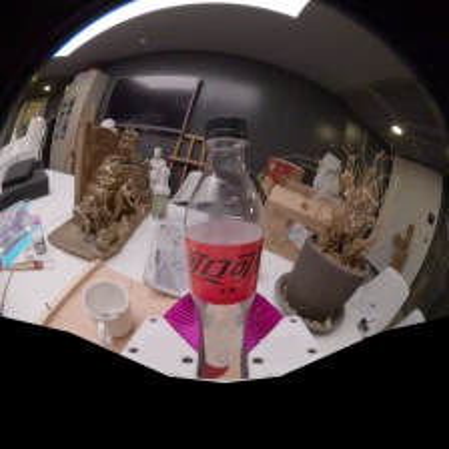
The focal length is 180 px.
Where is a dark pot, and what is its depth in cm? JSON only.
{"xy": [319, 287], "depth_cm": 35.7}
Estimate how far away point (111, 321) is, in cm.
19.6
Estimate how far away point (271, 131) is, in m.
2.045
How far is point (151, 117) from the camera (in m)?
1.898
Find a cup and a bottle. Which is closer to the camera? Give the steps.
Cup: pixel (107, 301), depth ~ 26.5 cm
Bottle: pixel (223, 221), depth ~ 8.9 cm
Compare the depths: 8.9 < 26.5
Answer: bottle
